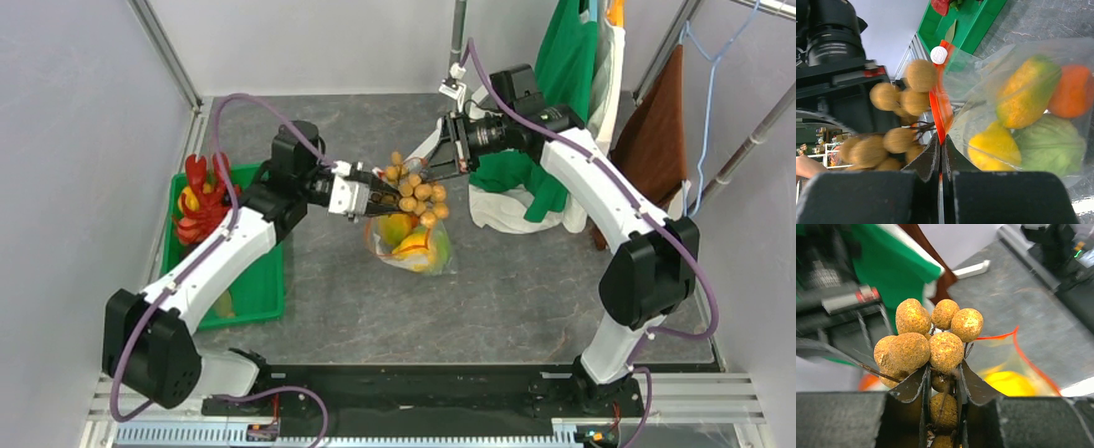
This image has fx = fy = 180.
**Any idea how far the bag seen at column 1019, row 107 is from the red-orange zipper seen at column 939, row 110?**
17.1 cm

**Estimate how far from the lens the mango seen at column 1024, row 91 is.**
26.7 cm

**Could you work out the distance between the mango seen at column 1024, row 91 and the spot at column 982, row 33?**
24.9 cm

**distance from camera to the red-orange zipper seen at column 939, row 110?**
13.7 cm

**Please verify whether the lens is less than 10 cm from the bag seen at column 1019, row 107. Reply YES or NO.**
NO

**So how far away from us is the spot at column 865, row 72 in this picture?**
17.2 cm

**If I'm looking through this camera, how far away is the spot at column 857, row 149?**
13.5 cm

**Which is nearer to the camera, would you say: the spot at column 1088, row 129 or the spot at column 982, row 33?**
the spot at column 1088, row 129

